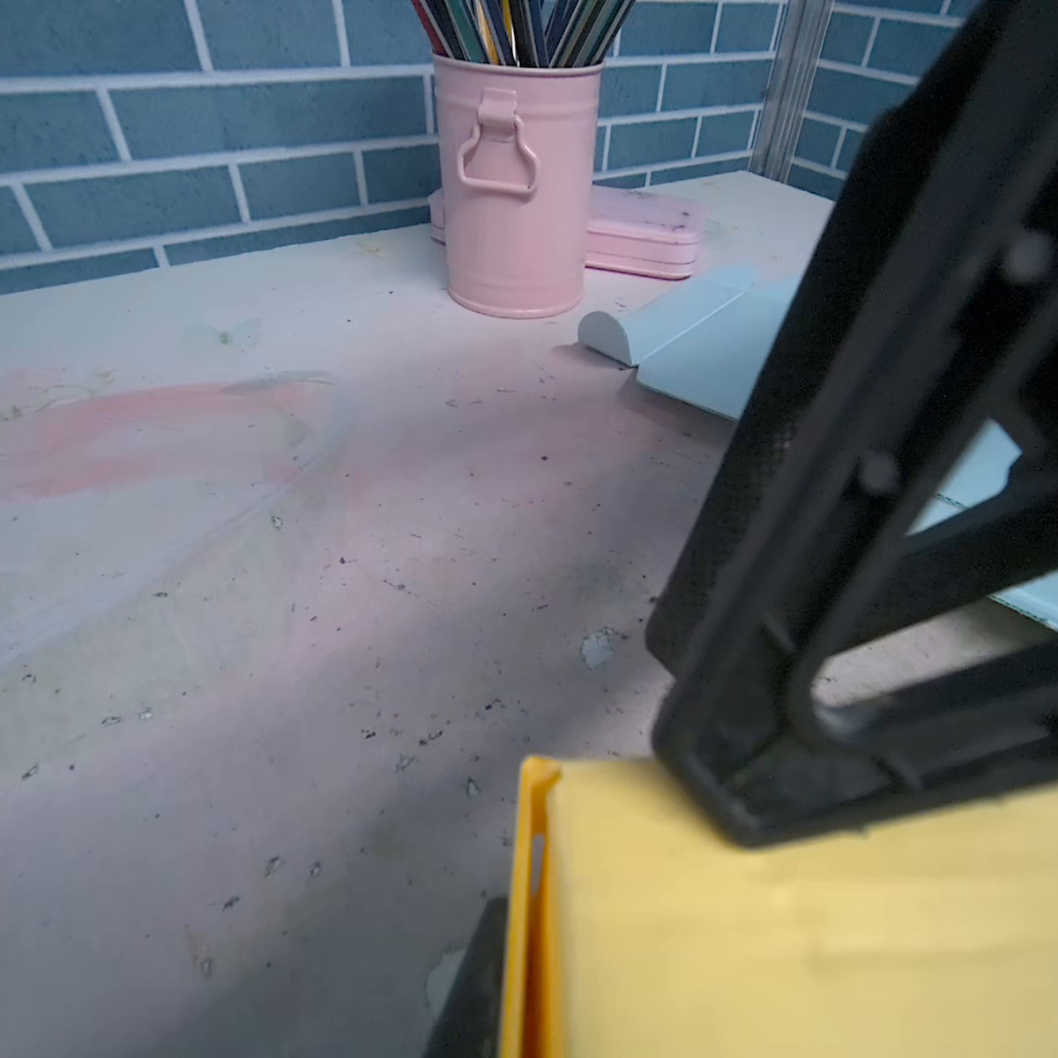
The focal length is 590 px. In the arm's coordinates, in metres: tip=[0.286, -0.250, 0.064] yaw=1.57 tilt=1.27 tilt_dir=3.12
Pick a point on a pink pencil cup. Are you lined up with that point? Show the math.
Pink pencil cup: at (516, 119)
Going straight down, the gripper lands at: (527, 1018)
Gap right in the picture ≈ -0.014 m
Gap up in the picture ≈ 0.338 m
Picture right, in the arm's axes = (cos(yaw), sin(yaw)) = (cos(1.57), sin(1.57)) = (0.001, 1.000)
Picture up, in the arm's axes = (-sin(yaw), cos(yaw)) = (-1.000, 0.001)
Move = gap right × picture right + gap up × picture up = -0.014 × (0.001, 1.000) + 0.338 × (-1.000, 0.001) = (-0.338, -0.014) m
Target = tip + move = (0.286, -0.250) + (-0.338, -0.014) = (-0.052, -0.264) m
Distance to move = √((-0.338)² + (-0.014)²) = 0.338 m
Lined up (within 0.02 m)? 0.338 ≥ 0.02, so no
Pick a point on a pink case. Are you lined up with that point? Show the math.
Pink case: at (645, 229)
Going straight down, the gripper lands at: (527, 1018)
Gap right in the picture ≈ 0.076 m
Gap up in the picture ≈ 0.424 m
Picture right, in the arm's axes = (cos(yaw), sin(yaw)) = (cos(1.57), sin(1.57)) = (0.001, 1.000)
Picture up, in the arm's axes = (-sin(yaw), cos(yaw)) = (-1.000, 0.001)
Move = gap right × picture right + gap up × picture up = 0.076 × (0.001, 1.000) + 0.424 × (-1.000, 0.001) = (-0.424, 0.076) m
Target = tip + move = (0.286, -0.250) + (-0.424, 0.076) = (-0.138, -0.174) m
Distance to move = √((-0.424)² + 0.076²) = 0.431 m
Lined up (within 0.02 m)? 0.431 ≥ 0.02, so no
